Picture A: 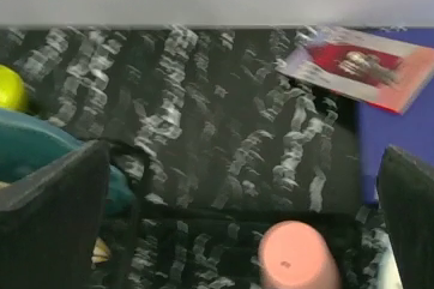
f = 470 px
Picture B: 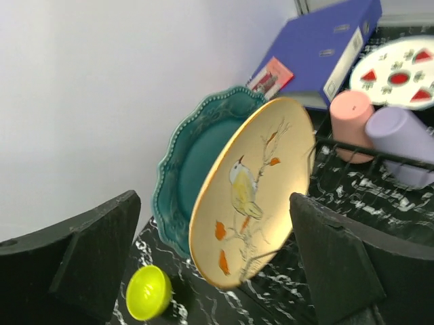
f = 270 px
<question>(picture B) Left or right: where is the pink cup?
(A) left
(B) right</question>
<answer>(B)</answer>
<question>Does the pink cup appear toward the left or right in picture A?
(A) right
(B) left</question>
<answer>(A)</answer>
